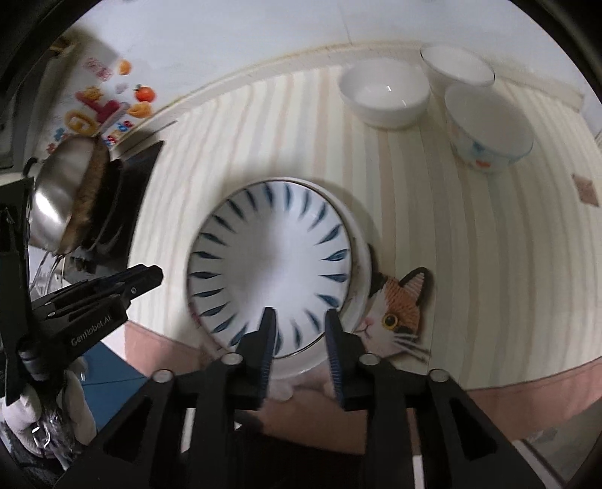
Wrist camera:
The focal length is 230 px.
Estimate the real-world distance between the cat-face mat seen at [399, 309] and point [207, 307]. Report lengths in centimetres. 21.1 centimetres.
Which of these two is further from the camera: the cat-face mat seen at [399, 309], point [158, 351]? Point [158, 351].
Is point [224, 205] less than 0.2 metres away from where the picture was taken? Nope.
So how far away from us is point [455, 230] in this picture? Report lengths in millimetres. 217 millimetres.
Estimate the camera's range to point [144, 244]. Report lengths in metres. 0.381 metres.
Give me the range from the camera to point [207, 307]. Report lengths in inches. 9.6 inches.
